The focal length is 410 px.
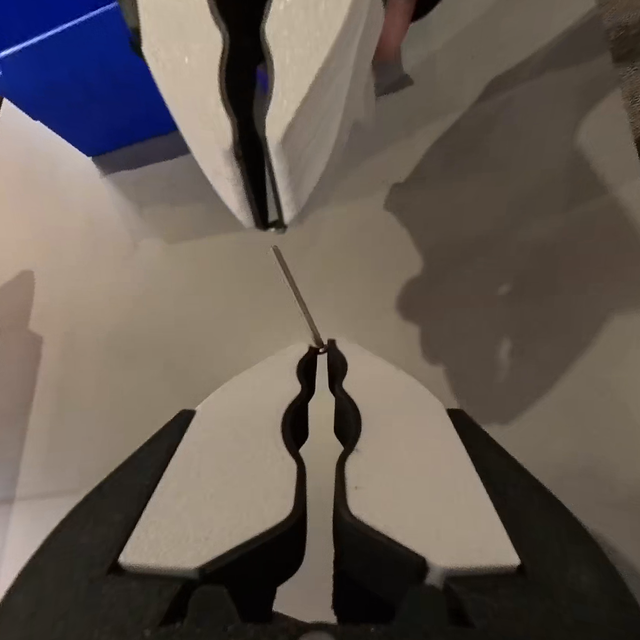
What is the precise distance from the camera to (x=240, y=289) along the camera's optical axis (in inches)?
12.01

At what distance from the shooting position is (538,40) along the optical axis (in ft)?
0.993

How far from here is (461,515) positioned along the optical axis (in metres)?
0.066

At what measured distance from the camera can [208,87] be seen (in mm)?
113

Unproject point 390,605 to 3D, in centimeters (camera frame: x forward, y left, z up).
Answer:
(19.5, -3.7, -14.9)

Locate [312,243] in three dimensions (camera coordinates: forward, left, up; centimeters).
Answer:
(30.0, 0.5, 5.1)

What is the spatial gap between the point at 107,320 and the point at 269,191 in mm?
207

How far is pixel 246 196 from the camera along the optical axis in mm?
116

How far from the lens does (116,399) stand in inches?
11.95

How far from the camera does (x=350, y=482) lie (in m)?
0.073

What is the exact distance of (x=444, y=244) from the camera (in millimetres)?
266

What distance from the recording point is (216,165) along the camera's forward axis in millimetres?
117

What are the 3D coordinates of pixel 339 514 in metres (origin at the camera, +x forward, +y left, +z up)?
(0.068, -0.004, -0.034)
